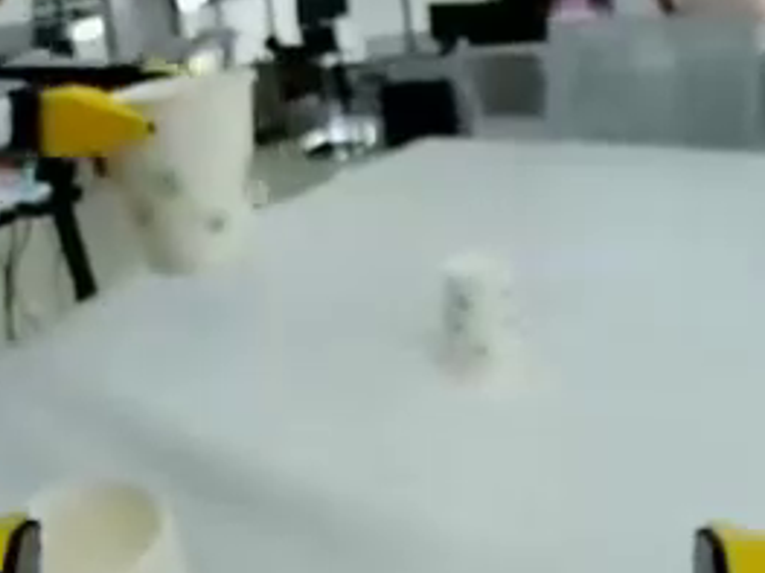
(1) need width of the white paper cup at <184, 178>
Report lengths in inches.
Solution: 2.3in.
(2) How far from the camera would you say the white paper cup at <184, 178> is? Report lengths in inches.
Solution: 9.6in.
